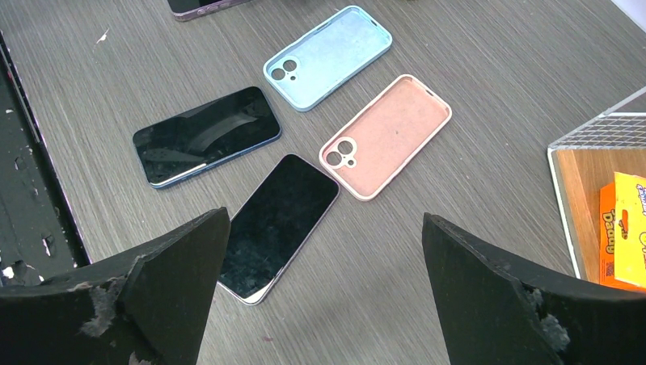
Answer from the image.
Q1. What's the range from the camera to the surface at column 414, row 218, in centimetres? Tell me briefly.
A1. Looking through the camera, the surface at column 414, row 218 is about 36 centimetres away.

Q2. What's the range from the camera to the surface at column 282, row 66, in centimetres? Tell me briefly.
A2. Looking through the camera, the surface at column 282, row 66 is about 41 centimetres away.

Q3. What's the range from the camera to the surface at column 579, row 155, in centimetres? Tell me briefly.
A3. Looking through the camera, the surface at column 579, row 155 is about 37 centimetres away.

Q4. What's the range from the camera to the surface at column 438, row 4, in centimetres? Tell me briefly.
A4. Looking through the camera, the surface at column 438, row 4 is about 45 centimetres away.

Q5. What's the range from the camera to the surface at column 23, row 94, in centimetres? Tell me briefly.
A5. Looking through the camera, the surface at column 23, row 94 is about 40 centimetres away.

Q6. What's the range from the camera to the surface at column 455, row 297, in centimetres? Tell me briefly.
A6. Looking through the camera, the surface at column 455, row 297 is about 11 centimetres away.

